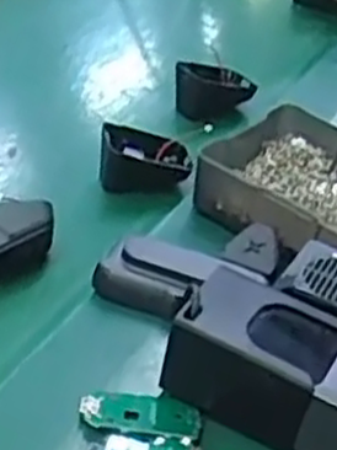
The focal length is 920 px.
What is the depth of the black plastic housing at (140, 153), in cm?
68.4
